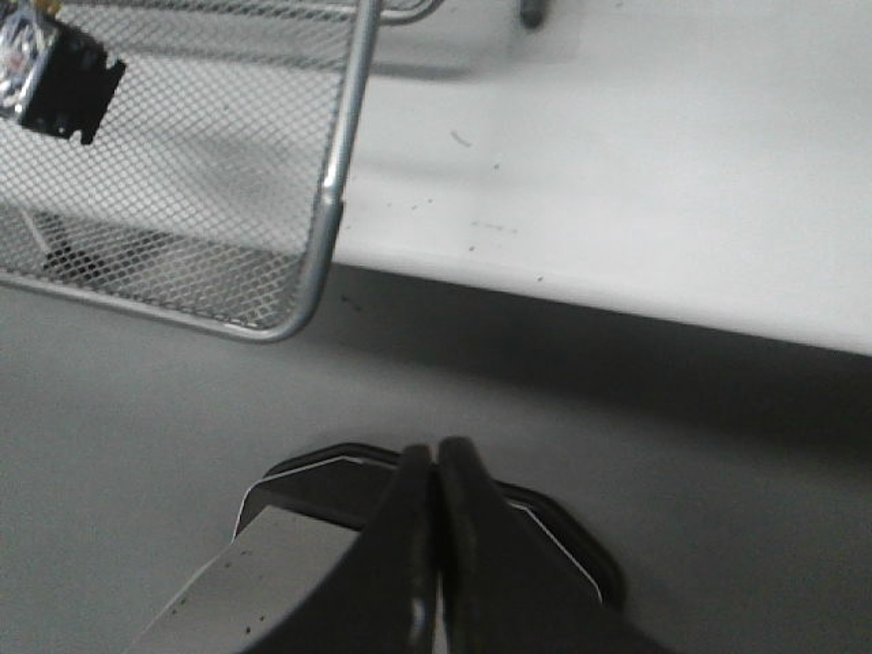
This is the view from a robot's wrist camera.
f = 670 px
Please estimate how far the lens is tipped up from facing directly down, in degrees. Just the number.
16
